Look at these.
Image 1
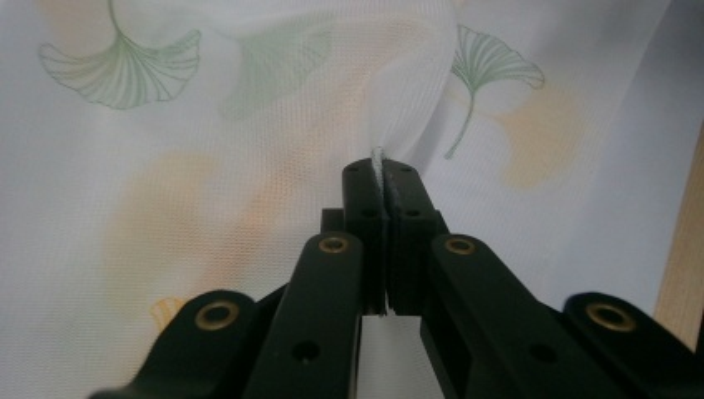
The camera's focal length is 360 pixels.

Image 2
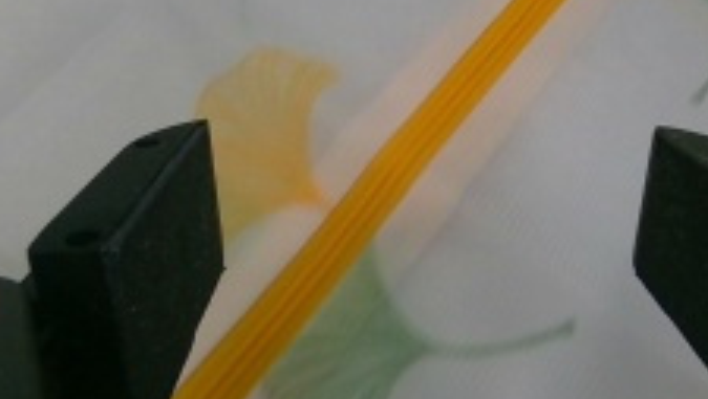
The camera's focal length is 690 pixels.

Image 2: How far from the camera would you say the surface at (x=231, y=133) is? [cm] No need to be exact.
15 cm.

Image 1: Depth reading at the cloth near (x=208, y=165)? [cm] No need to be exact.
12 cm.

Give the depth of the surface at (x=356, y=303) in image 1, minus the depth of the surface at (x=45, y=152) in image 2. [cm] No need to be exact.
-8 cm.

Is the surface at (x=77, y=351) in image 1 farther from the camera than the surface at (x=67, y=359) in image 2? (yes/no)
Yes.

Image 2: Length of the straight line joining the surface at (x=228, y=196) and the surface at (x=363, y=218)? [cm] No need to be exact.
3 cm.

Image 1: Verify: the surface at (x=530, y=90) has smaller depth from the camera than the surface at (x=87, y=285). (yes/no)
No.

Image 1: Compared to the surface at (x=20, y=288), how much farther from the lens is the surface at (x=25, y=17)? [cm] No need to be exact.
3 cm.

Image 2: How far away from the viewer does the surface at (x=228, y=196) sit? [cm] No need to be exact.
14 cm.

